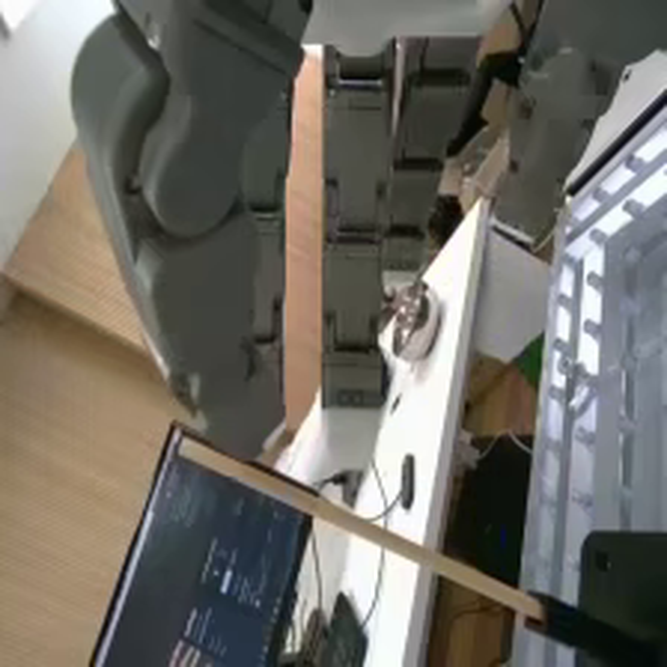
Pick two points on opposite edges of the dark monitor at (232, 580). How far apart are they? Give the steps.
Physical size ≈ 32.6 cm
Edge pixels: (131, 545), (294, 602)
Apparent size = √((294 - 131)² + (602 - 545)²) = 173 px
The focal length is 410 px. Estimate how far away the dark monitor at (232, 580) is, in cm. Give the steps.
Depth = focal length × physical size / apparent size = 410 × 32.6 / 173 = 77.3 cm
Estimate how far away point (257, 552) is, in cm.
78.5
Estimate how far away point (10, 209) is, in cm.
222.8
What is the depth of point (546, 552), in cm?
21.6
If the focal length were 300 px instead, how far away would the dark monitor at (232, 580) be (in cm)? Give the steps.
Depth = focal length × physical size / apparent size = 300 × 32.6 / 173 = 56.5 cm
